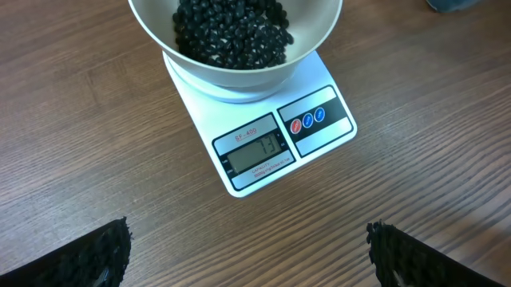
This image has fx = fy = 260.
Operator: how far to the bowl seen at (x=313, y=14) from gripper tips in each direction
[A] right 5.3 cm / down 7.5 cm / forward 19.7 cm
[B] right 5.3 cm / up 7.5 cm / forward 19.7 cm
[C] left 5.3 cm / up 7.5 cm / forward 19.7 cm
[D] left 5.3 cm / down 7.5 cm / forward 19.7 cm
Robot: B
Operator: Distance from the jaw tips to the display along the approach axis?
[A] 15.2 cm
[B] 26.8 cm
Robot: A
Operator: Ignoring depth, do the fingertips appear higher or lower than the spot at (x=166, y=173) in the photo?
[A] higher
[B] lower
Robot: B
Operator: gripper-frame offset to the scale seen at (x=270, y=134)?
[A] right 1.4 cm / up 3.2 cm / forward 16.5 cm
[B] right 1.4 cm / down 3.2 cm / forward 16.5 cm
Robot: B
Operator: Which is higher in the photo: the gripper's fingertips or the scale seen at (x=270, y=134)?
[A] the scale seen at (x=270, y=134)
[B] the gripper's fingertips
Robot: A
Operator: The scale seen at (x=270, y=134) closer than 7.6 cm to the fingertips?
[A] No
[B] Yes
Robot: A
